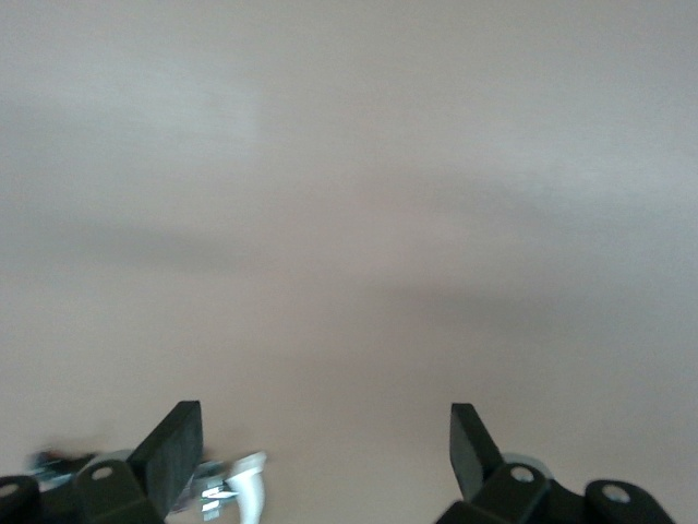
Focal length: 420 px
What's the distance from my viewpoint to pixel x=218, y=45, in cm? Around 33.1 cm.
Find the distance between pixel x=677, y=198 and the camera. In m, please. Around 0.367 m.
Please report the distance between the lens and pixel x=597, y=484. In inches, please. Around 4.0 in.
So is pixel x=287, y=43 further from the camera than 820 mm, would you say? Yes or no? No.
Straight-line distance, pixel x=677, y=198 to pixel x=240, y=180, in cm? Around 38.0 cm.
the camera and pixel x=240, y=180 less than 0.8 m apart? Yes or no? Yes.
